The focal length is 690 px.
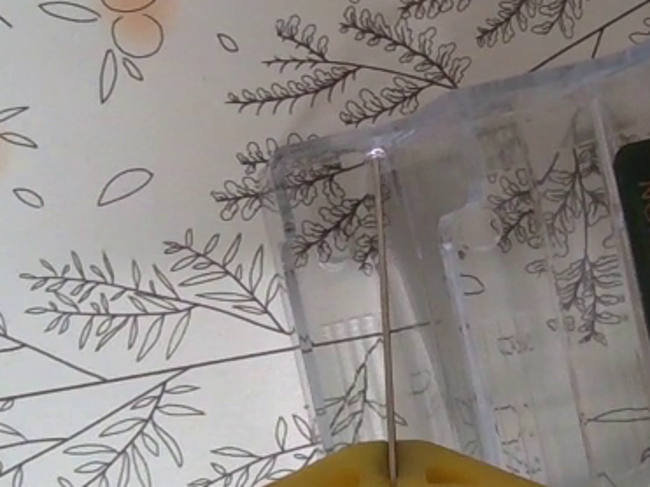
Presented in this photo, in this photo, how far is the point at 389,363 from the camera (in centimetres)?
12.9

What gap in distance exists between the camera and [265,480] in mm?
137

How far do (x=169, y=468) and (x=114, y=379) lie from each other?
0.067 ft

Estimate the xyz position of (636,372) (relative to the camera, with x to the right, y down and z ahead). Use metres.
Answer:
(0.062, 0.026, 0.133)

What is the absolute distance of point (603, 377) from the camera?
0.438ft

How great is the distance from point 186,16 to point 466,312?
0.079m

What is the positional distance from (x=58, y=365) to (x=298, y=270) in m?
0.049

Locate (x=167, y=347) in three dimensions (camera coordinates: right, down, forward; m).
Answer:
(-0.030, 0.020, 0.136)

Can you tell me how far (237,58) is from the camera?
133mm

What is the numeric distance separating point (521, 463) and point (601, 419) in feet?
0.061

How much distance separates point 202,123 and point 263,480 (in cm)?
7.1

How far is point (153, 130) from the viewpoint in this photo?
0.440ft

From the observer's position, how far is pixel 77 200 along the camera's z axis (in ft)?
0.442

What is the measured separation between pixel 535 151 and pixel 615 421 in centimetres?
5.7

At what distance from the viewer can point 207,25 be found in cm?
13.3

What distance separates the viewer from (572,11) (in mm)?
132

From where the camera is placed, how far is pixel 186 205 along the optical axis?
135 mm

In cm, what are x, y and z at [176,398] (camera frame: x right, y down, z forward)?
(-2.9, 3.0, 13.7)
